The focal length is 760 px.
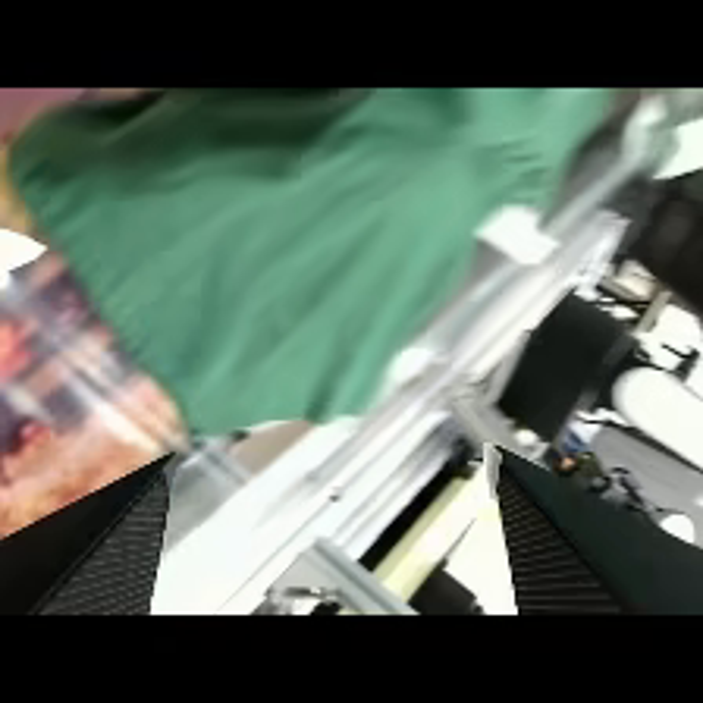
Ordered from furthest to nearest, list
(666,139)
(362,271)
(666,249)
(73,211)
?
(666,249) → (666,139) → (362,271) → (73,211)

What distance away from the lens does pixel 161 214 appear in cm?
26.5

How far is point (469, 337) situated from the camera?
595 mm

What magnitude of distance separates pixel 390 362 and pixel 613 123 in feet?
1.202

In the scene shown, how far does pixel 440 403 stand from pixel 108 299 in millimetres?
336

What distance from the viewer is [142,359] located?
0.311 meters

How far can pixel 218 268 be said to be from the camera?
29.0 centimetres

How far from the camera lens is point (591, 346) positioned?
65.9cm

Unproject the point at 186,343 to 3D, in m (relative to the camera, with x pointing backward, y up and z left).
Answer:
(-0.309, 0.008, 0.058)

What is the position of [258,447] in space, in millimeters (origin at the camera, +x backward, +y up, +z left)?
(-380, -42, 35)

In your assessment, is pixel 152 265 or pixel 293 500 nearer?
pixel 152 265

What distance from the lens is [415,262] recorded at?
406 millimetres

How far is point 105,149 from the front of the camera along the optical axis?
0.256 m

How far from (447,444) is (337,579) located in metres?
0.211

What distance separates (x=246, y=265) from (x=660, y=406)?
0.493 m

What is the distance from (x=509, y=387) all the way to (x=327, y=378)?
35.5 centimetres

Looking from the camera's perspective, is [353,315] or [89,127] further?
[353,315]

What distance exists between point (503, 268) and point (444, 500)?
31.6 centimetres

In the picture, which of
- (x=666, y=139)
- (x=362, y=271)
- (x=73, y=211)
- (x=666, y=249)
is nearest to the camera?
(x=73, y=211)

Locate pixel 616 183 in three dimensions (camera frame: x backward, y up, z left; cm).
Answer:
(-71.8, 17.1, -27.6)

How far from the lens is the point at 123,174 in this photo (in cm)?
25.6

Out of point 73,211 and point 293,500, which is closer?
point 73,211

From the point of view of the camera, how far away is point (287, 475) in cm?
42.6
